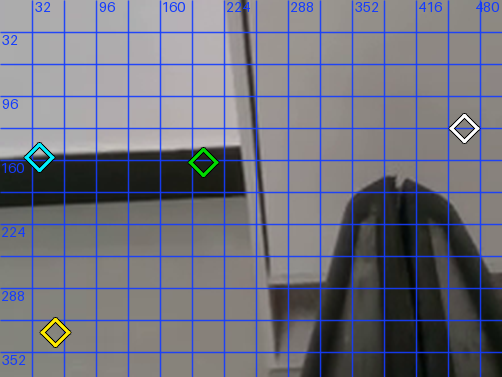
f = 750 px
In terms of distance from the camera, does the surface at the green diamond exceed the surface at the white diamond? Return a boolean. True
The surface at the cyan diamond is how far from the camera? 82.8 cm.
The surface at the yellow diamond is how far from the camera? 74.2 cm.
